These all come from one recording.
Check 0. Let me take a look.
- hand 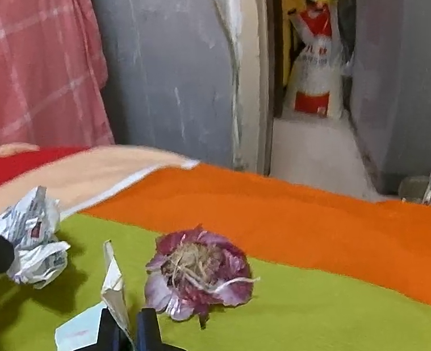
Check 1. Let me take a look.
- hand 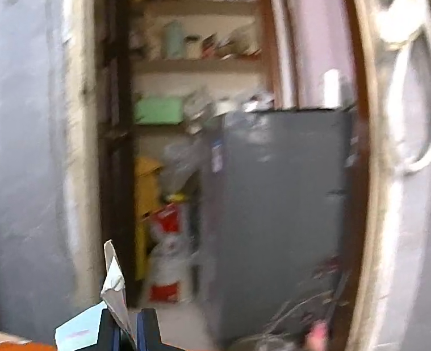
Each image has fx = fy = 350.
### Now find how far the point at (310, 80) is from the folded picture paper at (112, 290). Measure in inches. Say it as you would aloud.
sixty-eight inches

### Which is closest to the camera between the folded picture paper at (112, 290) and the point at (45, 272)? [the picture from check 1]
the folded picture paper at (112, 290)

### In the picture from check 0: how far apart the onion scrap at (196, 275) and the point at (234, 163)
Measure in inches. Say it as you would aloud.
twenty inches

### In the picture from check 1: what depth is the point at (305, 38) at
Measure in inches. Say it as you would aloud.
sixty-four inches

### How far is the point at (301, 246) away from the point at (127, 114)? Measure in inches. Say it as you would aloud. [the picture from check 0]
twenty-one inches

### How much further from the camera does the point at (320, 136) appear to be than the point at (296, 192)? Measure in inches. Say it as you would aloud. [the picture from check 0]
forty-three inches

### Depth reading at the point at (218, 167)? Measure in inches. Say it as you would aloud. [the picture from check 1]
forty-six inches

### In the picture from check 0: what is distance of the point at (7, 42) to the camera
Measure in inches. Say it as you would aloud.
twelve inches

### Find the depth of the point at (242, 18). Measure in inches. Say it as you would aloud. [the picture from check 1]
eighty inches

